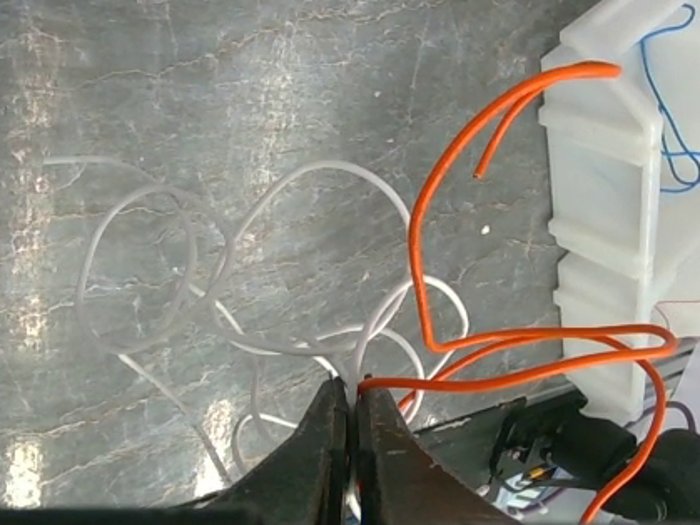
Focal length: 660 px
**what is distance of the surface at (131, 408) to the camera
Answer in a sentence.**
The range from the camera to the surface at (131, 408) is 11.4 inches.

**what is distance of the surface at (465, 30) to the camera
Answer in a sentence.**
The range from the camera to the surface at (465, 30) is 13.1 inches.

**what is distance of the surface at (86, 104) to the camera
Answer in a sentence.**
The range from the camera to the surface at (86, 104) is 9.0 inches.

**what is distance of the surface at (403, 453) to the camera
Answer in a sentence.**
The range from the camera to the surface at (403, 453) is 3.8 inches.

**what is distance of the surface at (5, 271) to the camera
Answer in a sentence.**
The range from the camera to the surface at (5, 271) is 9.1 inches.

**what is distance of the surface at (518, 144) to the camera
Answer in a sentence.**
The range from the camera to the surface at (518, 144) is 15.7 inches.

